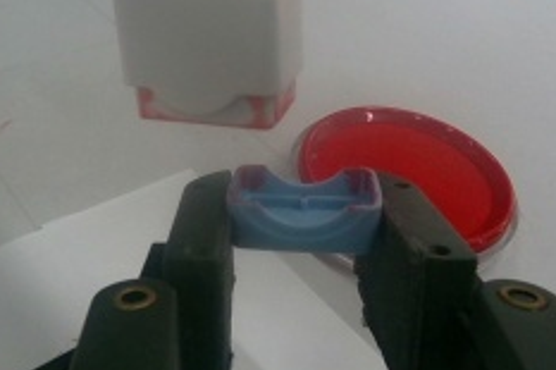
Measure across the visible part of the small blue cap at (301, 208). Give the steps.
Physical size ≈ 2.3 cm
Endpoints: (229, 206), (379, 212)
Size in pixels = √((379 - 229)² + (212 - 206)²) = 150 px
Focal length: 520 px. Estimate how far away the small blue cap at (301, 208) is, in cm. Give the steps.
Depth = focal length × physical size / size in pixels = 520 × 2.3 / 150 = 8.0 cm
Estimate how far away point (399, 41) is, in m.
0.29
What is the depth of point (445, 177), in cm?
18.4
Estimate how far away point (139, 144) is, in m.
0.20
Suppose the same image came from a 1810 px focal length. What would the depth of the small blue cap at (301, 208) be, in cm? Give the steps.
Depth = focal length × physical size / size in pixels = 1810 × 2.3 / 150 = 27.8 cm
